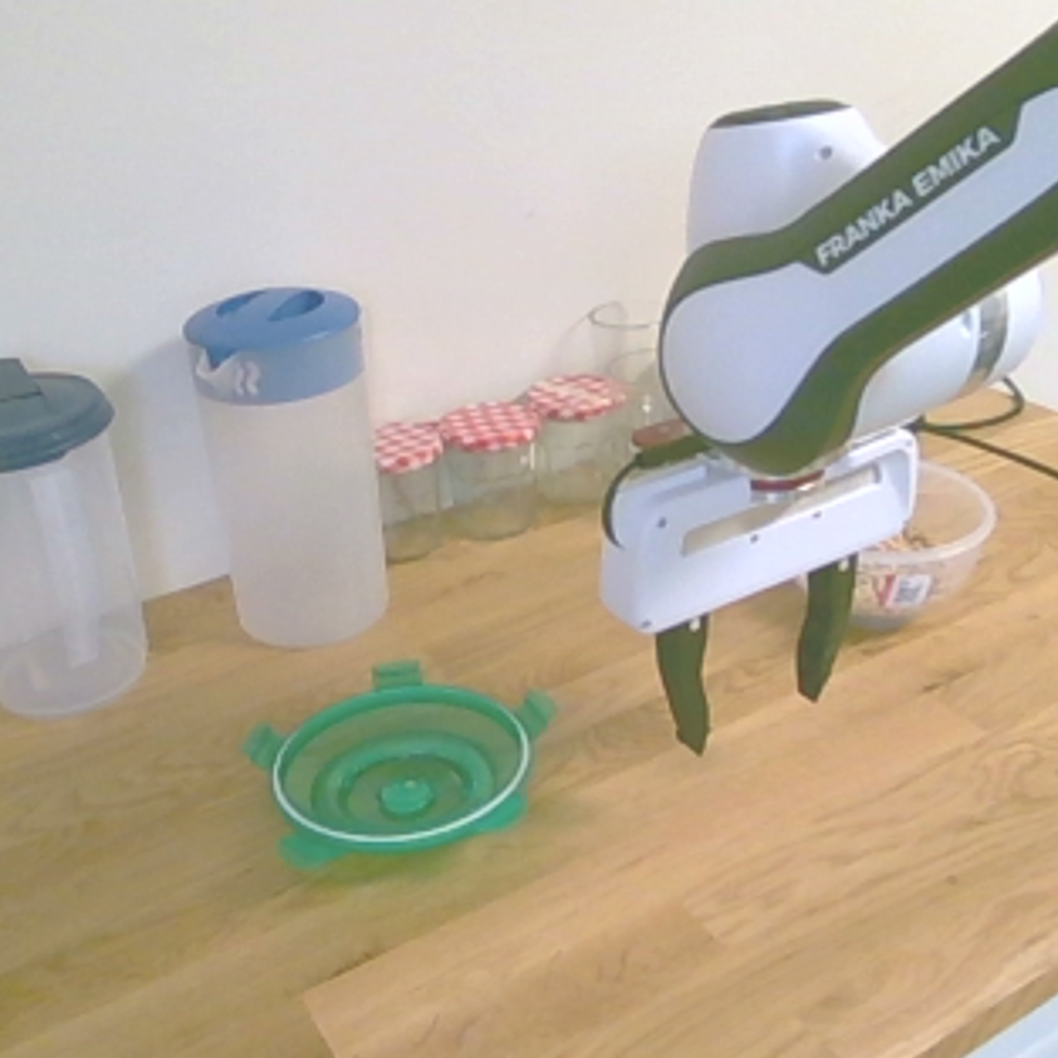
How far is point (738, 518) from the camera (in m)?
0.706
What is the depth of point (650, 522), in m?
0.673
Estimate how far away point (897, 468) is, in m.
0.748
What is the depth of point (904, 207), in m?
0.472
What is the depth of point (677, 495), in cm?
67.8
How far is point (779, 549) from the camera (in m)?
0.725
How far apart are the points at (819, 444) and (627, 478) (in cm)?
15.7
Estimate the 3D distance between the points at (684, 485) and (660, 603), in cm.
6.3
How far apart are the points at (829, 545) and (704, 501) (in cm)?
10.1
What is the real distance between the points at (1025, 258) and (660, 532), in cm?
26.8
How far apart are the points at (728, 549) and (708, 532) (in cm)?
1.7
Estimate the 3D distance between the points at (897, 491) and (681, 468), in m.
0.148
